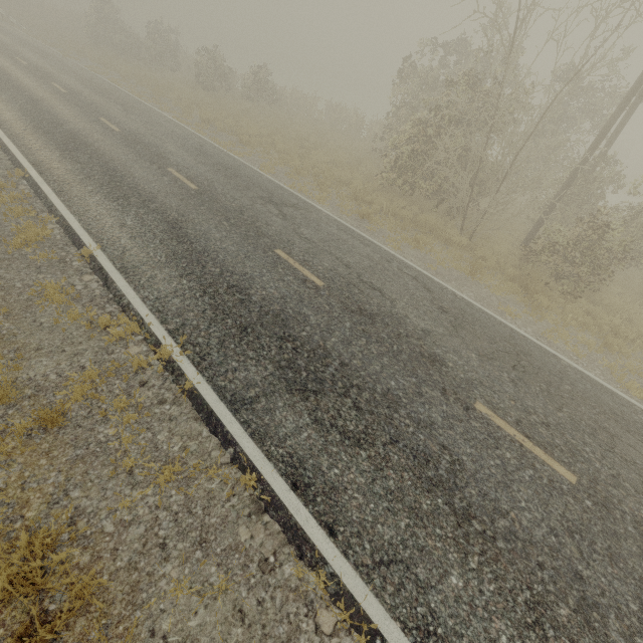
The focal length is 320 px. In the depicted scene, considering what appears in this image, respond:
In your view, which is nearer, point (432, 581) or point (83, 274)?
point (432, 581)

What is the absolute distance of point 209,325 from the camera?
236 inches

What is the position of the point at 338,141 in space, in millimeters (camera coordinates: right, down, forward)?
(1051, -11438, 20391)

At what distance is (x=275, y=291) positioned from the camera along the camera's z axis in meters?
7.10

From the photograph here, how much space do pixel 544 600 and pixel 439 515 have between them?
1350 millimetres

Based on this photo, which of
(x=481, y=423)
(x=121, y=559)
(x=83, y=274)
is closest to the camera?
(x=121, y=559)

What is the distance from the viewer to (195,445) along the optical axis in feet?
14.6

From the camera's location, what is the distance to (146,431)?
4.47 metres

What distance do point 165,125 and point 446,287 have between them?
1489 cm

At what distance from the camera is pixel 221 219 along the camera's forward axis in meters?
9.07

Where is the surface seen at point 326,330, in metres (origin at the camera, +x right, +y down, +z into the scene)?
(0.09, 0.17, 6.50)

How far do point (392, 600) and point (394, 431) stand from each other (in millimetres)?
2063

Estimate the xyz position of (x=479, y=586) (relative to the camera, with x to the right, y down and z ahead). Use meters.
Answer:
(1.85, 3.09, 3.75)

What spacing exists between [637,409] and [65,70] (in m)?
29.9

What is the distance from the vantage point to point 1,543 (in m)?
3.18

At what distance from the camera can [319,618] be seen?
3.40 meters

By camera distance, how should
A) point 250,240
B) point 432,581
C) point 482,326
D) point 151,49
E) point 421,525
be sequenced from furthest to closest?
point 151,49
point 250,240
point 482,326
point 421,525
point 432,581

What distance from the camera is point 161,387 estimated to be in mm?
5012

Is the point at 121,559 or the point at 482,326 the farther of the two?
the point at 482,326

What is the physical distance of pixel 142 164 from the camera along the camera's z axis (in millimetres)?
10812

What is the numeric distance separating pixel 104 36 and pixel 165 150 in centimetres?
3025

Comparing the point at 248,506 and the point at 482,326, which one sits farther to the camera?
the point at 482,326

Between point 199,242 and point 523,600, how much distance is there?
28.1 ft
